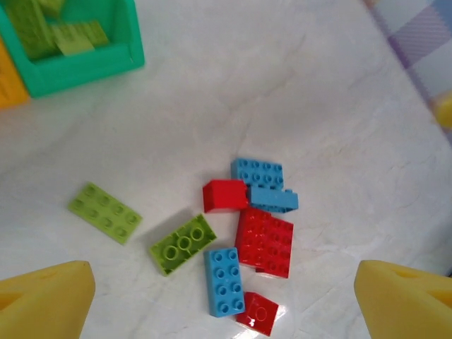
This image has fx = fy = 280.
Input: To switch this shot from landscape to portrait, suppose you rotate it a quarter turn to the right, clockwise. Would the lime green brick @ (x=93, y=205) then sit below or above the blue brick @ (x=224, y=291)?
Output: Above
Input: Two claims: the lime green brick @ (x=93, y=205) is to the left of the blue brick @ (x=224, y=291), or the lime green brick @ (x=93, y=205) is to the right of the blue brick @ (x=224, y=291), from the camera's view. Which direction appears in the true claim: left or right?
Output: Left
